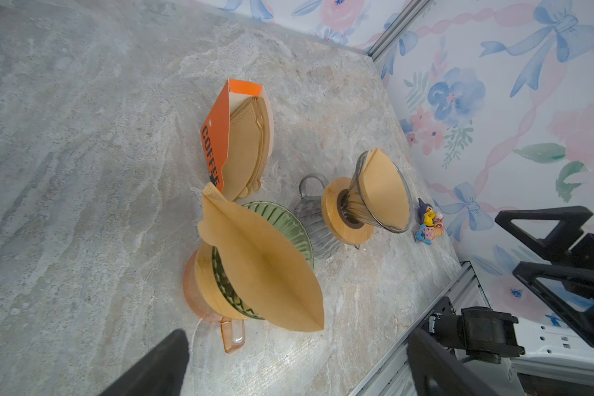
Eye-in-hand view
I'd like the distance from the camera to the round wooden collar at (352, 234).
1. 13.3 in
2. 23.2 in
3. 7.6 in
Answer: 1
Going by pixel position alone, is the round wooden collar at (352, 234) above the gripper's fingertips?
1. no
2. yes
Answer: 2
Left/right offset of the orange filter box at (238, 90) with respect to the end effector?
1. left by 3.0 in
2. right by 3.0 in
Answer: 1
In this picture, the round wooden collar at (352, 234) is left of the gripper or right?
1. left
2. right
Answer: 2
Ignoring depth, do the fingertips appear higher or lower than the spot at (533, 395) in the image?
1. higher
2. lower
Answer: 1
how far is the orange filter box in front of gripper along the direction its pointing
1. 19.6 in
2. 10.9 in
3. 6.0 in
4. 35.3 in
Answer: 2
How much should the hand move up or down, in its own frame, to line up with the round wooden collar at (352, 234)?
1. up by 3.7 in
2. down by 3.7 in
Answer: 2
